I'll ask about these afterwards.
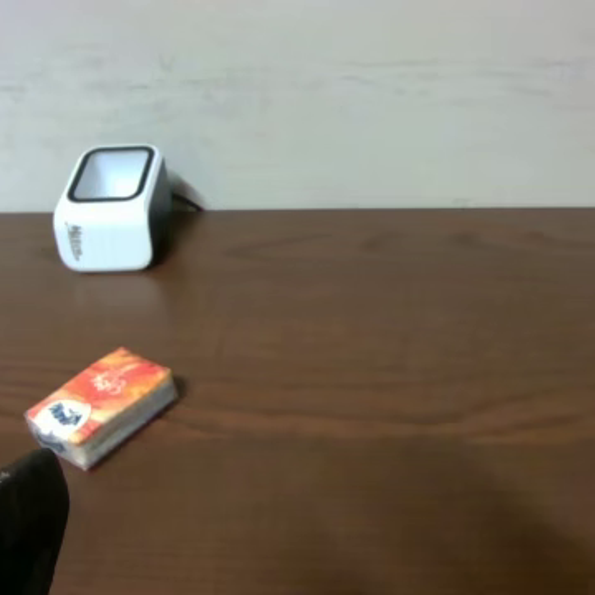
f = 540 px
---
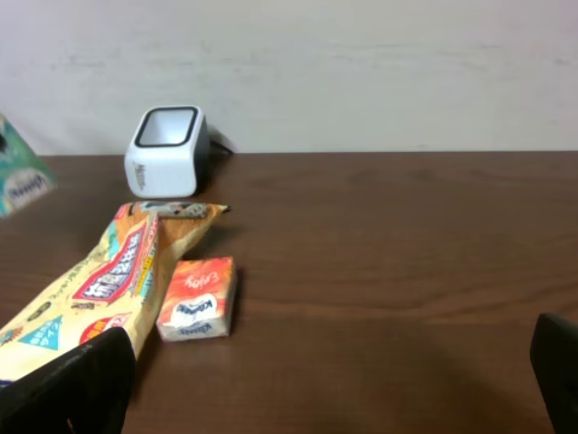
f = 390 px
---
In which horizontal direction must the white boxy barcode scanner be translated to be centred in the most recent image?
right

